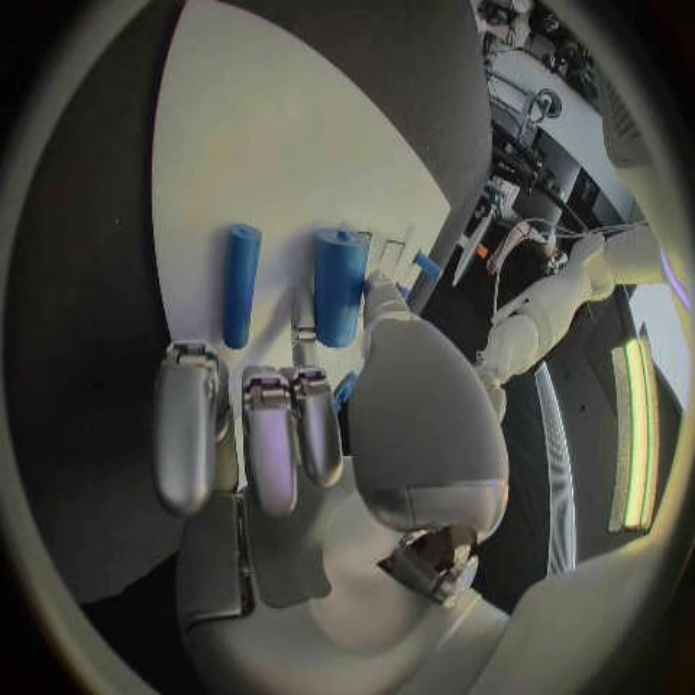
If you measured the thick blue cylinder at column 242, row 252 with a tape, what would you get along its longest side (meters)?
Somewhere around 0.048 m.

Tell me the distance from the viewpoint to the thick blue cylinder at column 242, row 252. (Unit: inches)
I'd say 2.8 in.

